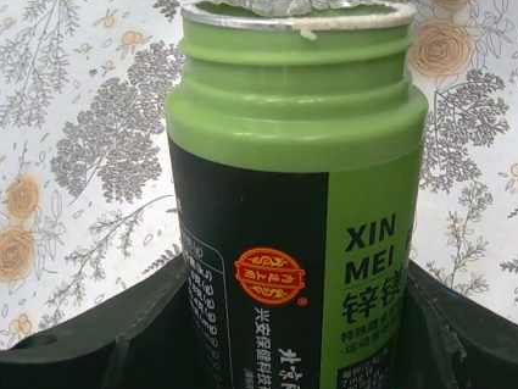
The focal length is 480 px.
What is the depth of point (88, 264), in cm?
32.6
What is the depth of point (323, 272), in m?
0.082
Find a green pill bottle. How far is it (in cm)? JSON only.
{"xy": [295, 109], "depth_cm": 7.1}
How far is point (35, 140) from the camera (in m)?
0.357
